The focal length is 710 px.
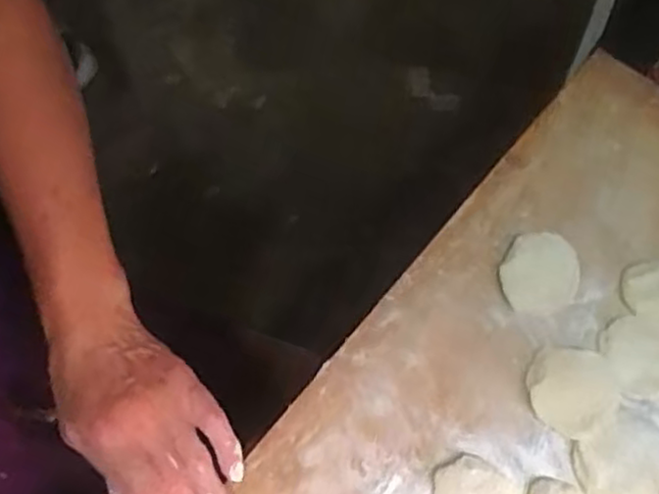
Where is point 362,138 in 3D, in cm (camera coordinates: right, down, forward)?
(6.9, -22.8, 148.3)

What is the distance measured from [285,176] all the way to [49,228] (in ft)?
3.535

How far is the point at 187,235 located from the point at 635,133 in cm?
110.0

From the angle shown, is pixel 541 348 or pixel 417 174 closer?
pixel 541 348

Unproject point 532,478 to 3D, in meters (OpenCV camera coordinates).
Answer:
(0.131, 0.149, 0.453)

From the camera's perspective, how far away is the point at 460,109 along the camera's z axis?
4.806ft

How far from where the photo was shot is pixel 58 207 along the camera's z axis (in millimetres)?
429

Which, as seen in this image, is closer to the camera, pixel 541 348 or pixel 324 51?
pixel 541 348

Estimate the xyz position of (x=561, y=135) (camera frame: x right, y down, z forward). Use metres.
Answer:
(0.182, -0.087, 0.555)

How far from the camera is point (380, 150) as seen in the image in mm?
1479

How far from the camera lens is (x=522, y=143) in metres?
0.554

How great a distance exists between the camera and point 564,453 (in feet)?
1.509

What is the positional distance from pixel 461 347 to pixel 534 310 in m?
0.060

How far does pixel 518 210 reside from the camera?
1.740 feet

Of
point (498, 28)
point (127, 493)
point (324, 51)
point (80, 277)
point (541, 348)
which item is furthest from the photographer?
point (324, 51)

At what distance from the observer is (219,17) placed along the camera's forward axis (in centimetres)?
155.5

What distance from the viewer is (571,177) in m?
0.538

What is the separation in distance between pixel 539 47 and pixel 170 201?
0.813 meters

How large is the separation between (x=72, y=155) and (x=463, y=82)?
1126 millimetres

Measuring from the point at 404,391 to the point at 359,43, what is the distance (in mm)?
1134

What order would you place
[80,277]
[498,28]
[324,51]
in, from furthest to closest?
[324,51]
[498,28]
[80,277]

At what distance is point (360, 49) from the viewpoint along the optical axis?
1.482 meters

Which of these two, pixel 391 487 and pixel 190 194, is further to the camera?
pixel 190 194
